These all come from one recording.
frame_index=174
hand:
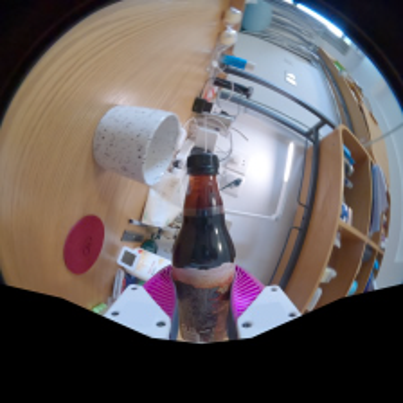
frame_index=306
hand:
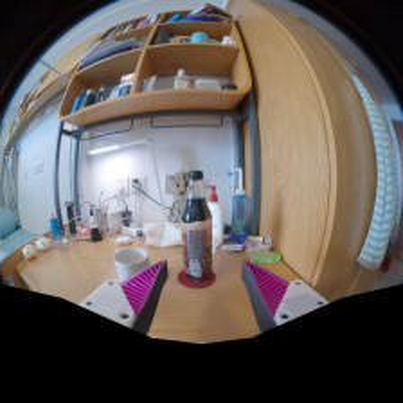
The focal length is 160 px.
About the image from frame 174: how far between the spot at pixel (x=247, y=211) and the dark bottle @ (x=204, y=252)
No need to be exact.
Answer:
54 cm
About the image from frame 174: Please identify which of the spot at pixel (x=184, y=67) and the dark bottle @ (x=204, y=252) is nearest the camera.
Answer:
It's the dark bottle @ (x=204, y=252).
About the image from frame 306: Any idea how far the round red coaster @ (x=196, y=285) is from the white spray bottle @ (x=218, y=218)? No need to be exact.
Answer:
That's roughly 24 cm.
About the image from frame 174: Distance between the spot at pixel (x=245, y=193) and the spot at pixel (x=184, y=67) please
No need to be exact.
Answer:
Somewhere around 50 cm.
